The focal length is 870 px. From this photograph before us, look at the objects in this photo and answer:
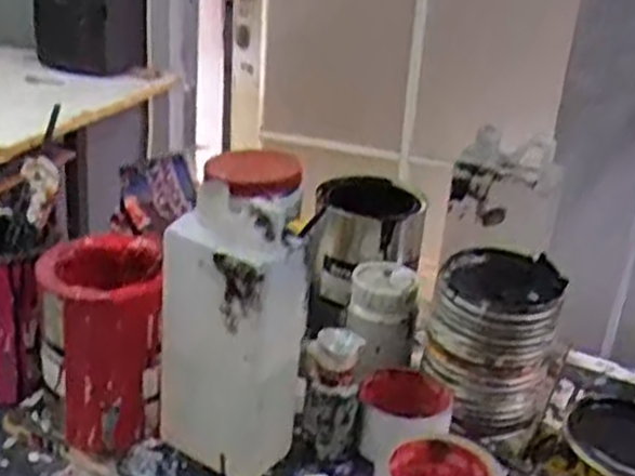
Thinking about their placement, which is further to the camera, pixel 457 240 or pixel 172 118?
pixel 172 118

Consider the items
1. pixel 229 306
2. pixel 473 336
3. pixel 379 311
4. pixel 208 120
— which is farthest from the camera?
pixel 208 120

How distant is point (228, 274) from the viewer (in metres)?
0.613

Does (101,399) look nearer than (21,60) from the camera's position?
Yes

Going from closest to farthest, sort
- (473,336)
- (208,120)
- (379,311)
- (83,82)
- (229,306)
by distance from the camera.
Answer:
(229,306) → (473,336) → (379,311) → (83,82) → (208,120)

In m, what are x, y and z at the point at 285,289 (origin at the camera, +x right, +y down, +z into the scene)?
(-0.024, 0.037, 0.630)

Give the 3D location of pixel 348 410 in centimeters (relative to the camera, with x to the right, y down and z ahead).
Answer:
(2.4, 13.5, 67.8)

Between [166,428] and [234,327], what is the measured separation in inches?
5.33

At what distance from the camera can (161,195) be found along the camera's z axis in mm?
796

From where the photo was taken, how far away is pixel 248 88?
2433 mm

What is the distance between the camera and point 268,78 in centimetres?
240.5

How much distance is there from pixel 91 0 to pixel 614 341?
5.907 feet

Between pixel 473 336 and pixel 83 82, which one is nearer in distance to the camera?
pixel 473 336

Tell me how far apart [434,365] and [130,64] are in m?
1.673

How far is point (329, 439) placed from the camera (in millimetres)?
689

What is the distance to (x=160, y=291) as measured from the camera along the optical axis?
65.8 cm

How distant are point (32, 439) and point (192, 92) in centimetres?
159.9

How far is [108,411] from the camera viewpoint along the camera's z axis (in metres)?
0.684

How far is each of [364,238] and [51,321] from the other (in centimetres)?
30.9

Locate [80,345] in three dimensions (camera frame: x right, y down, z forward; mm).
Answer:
(-180, 82, 657)

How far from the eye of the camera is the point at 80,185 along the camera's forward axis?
2.102 m

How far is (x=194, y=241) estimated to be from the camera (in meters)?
0.626

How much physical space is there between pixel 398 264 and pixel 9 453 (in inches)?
15.10
